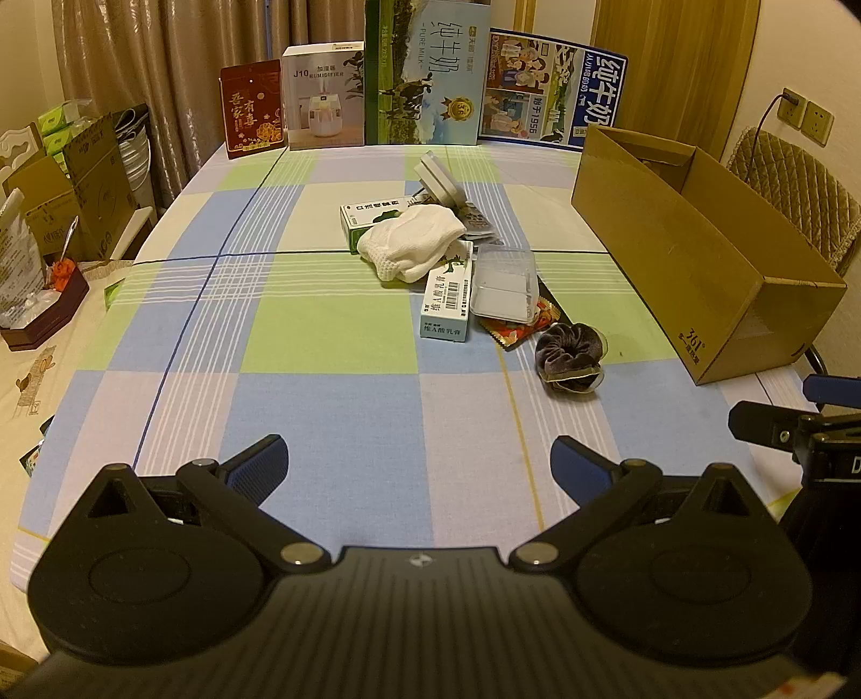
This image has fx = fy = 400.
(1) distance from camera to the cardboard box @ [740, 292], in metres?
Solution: 0.248m
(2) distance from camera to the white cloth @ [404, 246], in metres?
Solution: 0.363m
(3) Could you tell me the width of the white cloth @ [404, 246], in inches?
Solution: 3.6in
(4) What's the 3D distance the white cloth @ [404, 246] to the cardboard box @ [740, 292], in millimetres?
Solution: 300mm
